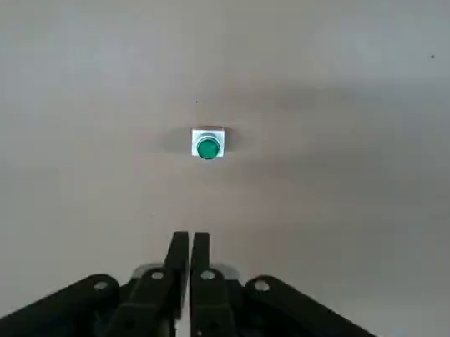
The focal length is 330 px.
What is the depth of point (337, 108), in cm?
40.8
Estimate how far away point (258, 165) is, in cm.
42.2
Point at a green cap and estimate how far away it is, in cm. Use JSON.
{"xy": [208, 145], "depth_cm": 34.2}
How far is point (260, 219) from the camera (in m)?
0.437
